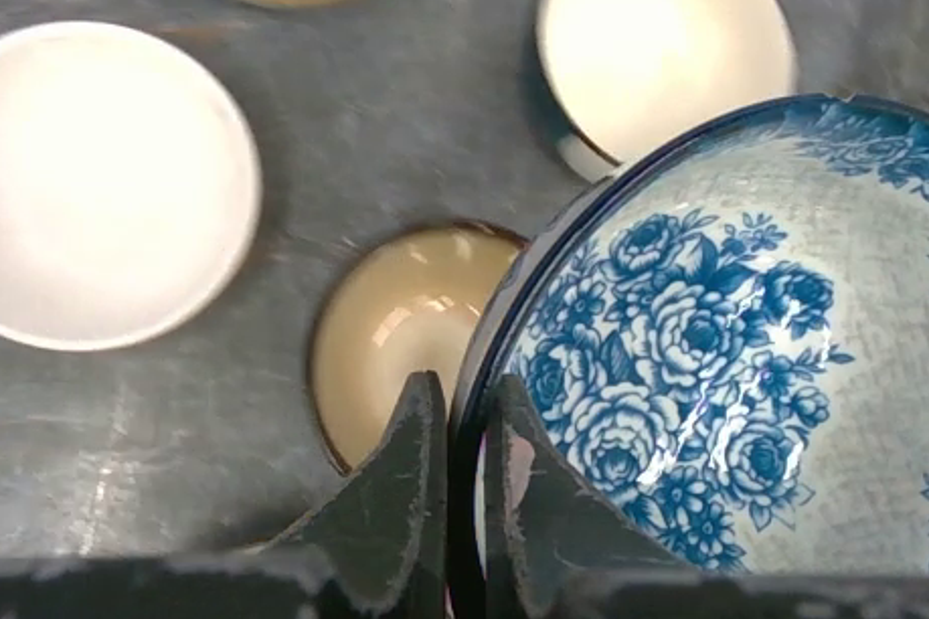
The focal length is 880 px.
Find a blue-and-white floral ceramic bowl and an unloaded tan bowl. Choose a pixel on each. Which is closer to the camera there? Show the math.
Blue-and-white floral ceramic bowl: pixel (774, 332), depth ≈ 17.7 cm
Unloaded tan bowl: pixel (399, 318), depth ≈ 36.1 cm
Depths: 17.7 < 36.1
Closer: blue-and-white floral ceramic bowl
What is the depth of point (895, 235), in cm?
16.4
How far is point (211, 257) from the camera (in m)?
0.311
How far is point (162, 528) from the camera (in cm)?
34.7
